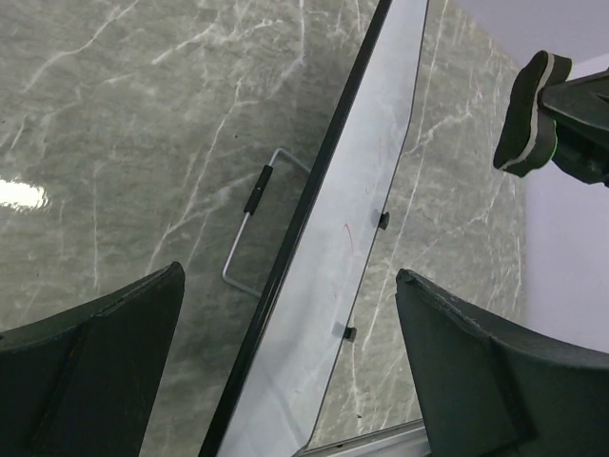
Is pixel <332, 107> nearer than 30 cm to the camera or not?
no
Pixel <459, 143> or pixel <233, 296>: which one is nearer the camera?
pixel <233, 296>
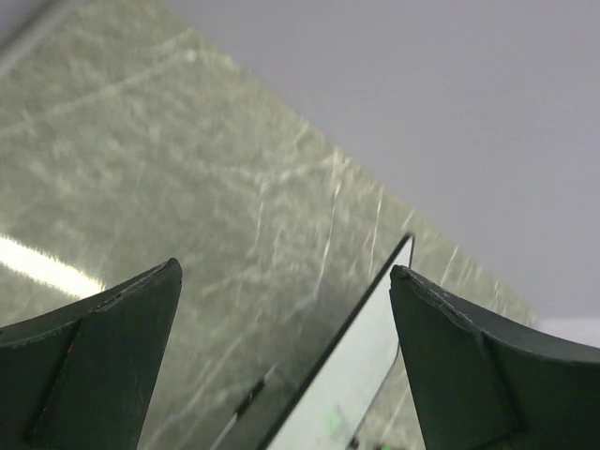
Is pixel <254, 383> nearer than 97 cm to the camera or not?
yes
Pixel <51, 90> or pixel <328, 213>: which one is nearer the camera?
pixel <51, 90>
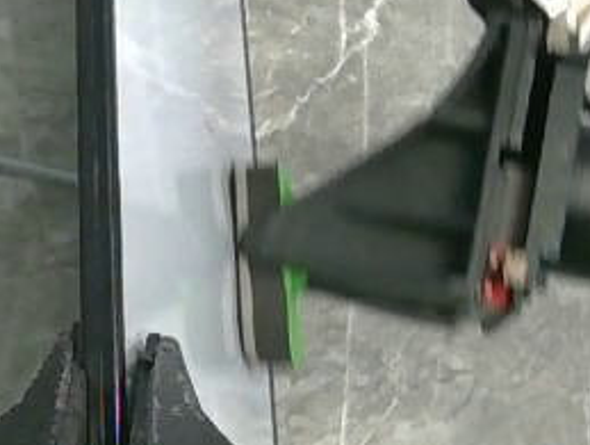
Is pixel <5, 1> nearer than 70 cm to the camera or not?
yes
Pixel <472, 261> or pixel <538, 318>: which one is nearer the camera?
pixel <472, 261>
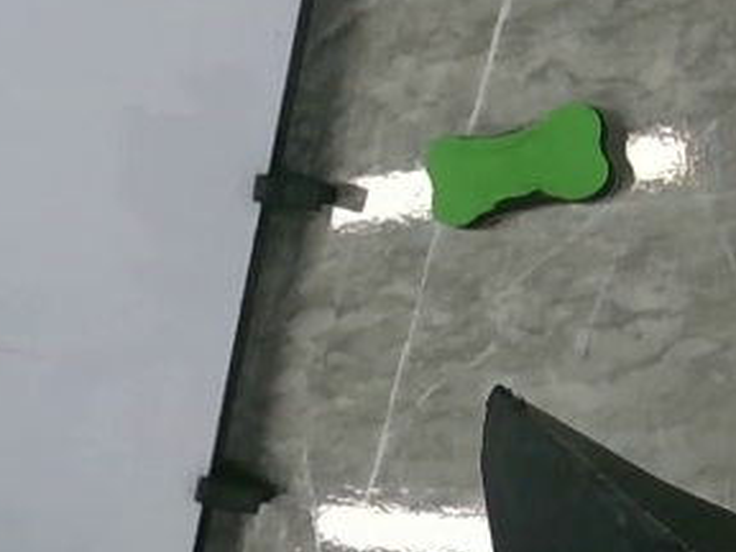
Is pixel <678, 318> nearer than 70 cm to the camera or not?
yes
